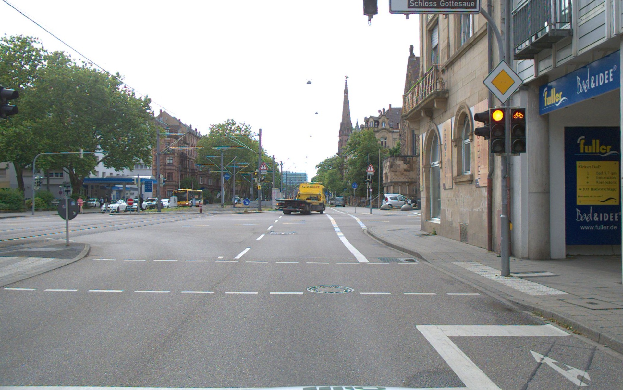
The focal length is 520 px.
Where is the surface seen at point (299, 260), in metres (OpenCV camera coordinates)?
(-0.40, 1.55, 12.34)

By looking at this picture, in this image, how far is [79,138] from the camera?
223 feet

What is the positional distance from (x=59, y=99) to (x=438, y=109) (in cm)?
6020

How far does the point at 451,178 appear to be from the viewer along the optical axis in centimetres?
1740

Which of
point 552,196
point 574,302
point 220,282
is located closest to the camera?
point 574,302

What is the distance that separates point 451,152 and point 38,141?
61.3 meters

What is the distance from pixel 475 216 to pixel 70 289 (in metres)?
10.8

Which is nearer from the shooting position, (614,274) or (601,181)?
(614,274)

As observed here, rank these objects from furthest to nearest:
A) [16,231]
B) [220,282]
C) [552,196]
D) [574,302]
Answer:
[16,231]
[552,196]
[220,282]
[574,302]

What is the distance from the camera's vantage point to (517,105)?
1261 cm

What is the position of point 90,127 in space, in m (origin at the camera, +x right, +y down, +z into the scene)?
(-28.94, -7.82, 67.01)

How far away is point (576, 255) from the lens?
12.3 metres

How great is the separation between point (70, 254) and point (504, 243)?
10396 millimetres

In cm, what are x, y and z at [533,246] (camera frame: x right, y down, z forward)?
(504, 121, 1216)

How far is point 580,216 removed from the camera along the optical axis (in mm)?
12363

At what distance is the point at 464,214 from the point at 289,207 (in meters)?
26.5

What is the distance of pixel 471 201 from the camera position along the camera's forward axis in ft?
50.2

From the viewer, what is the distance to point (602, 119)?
12306 millimetres

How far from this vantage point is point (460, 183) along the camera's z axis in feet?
53.9

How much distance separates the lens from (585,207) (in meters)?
12.3

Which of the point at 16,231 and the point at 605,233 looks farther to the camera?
the point at 16,231

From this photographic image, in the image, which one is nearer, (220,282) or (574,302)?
(574,302)

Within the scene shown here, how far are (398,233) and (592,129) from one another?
32.8ft
